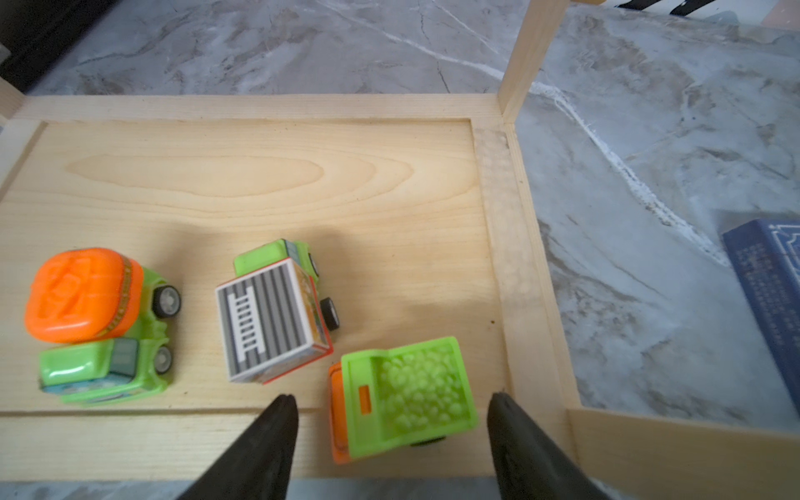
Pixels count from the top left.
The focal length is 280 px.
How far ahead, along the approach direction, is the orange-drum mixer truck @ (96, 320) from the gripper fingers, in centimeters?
0.7 cm.
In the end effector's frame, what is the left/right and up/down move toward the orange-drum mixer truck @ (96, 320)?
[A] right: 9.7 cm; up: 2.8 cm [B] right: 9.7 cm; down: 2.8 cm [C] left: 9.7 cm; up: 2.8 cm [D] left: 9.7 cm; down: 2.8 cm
[C]
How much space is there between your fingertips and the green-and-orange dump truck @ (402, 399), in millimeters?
4 mm.
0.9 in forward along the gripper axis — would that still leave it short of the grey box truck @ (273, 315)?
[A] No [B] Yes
[A]
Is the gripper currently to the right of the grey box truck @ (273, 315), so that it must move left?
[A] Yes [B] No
[A]
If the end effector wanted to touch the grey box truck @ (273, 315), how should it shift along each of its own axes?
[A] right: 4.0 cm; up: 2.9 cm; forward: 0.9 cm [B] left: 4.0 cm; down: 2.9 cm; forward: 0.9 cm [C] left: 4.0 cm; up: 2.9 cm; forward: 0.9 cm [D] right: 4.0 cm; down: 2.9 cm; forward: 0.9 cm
[C]
